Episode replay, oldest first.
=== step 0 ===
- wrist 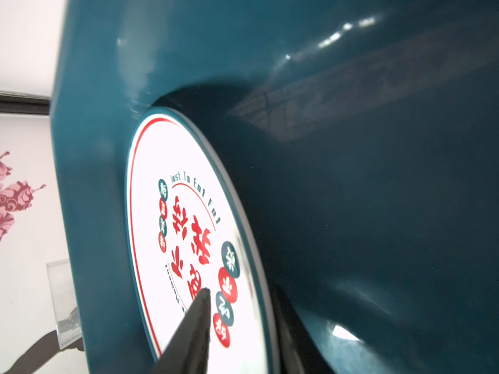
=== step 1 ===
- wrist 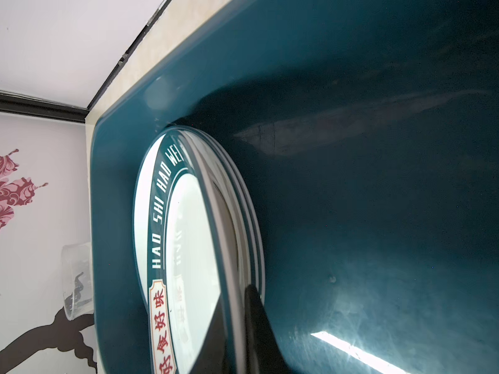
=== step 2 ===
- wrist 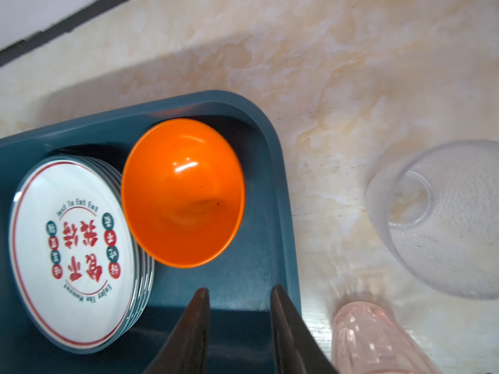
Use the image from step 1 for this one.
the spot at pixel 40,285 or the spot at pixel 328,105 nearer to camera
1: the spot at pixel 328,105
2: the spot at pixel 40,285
1
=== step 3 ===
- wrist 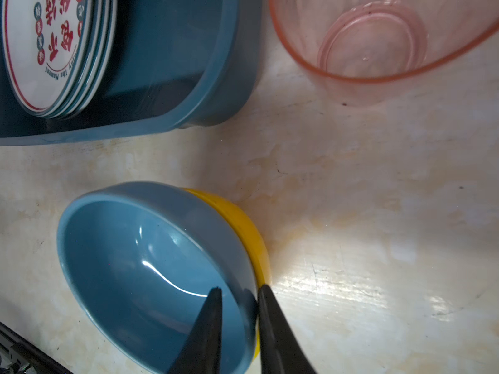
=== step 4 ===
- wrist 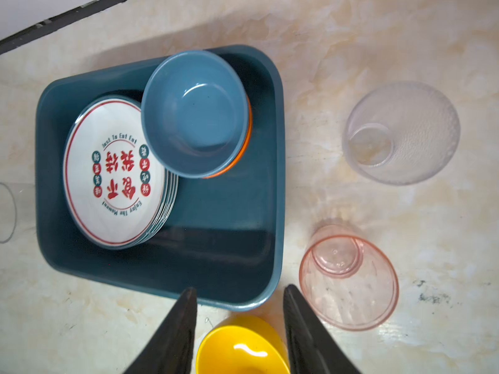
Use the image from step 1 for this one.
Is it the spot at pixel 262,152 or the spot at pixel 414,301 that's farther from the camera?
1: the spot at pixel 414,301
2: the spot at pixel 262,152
2
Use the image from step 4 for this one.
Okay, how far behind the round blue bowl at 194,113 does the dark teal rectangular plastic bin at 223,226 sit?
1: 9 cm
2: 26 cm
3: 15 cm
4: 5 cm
4
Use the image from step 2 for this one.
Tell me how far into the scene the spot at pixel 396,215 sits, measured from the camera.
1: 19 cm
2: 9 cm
1
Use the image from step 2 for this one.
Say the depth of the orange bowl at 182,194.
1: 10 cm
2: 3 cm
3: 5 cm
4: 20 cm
4
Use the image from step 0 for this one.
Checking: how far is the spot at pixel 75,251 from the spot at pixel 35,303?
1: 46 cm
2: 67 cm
1
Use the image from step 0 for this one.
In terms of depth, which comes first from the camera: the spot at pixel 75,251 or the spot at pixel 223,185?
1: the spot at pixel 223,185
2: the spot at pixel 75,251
1
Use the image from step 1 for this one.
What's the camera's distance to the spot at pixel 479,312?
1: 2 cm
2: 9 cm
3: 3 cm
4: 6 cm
2
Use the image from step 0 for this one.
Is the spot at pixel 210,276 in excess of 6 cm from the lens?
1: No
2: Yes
2
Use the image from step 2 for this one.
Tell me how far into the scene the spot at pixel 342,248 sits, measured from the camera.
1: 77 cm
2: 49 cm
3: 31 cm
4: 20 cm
4
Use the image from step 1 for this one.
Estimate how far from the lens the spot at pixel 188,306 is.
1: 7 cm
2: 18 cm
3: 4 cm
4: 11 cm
2
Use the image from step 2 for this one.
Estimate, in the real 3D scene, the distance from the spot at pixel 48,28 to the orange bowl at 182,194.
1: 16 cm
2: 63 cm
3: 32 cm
3
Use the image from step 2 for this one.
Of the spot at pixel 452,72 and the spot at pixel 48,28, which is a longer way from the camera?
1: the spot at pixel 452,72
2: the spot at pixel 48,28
2
